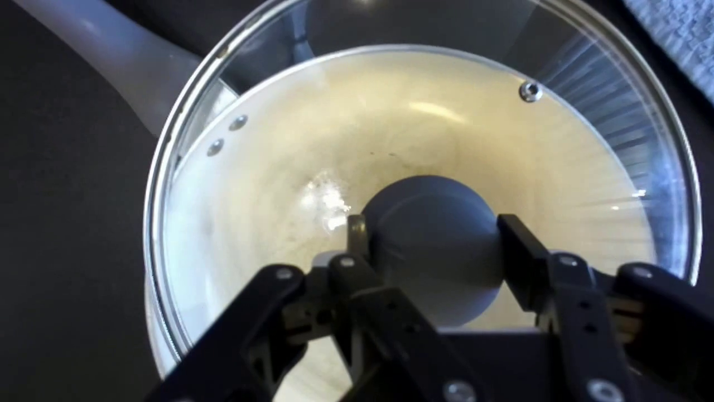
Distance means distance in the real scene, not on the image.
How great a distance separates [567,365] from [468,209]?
0.273ft

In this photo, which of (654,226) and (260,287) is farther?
(654,226)

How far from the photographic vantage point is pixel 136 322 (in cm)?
29.6

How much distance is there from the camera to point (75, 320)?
0.973ft

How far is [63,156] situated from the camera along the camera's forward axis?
0.283 m

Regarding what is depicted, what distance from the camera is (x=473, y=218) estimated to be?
0.154 meters

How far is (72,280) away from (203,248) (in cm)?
14.5

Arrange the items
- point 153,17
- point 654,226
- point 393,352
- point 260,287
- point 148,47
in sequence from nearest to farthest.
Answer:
1. point 393,352
2. point 260,287
3. point 654,226
4. point 148,47
5. point 153,17

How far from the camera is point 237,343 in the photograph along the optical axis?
8.9 centimetres

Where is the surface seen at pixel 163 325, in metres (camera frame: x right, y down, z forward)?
(-0.103, 0.065, 0.215)

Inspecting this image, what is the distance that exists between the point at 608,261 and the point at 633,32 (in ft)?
0.537

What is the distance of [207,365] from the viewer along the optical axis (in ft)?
0.273

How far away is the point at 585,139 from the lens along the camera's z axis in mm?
202

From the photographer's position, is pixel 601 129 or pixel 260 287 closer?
pixel 260 287

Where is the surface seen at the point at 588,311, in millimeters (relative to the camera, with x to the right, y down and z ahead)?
(53, 25, 94)

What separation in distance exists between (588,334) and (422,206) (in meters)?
0.078

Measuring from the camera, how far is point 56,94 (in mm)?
278
